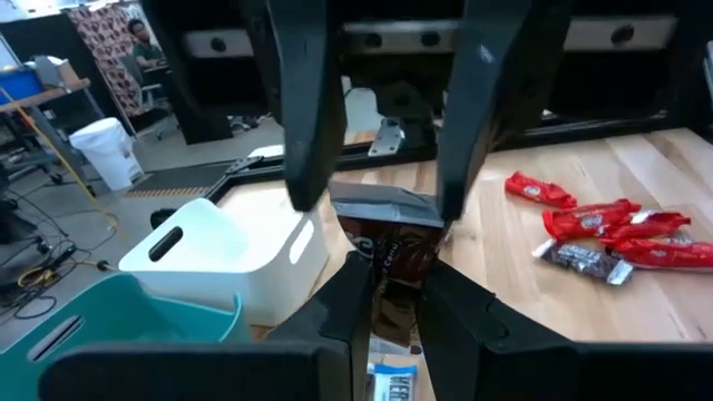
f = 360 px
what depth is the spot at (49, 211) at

348.3 centimeters.

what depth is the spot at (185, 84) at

14.4 centimeters.

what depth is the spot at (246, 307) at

33.9 centimeters.

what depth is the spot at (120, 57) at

521.3 centimeters.

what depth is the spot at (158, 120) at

570.3 centimeters.

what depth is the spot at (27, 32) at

411.6 centimeters.

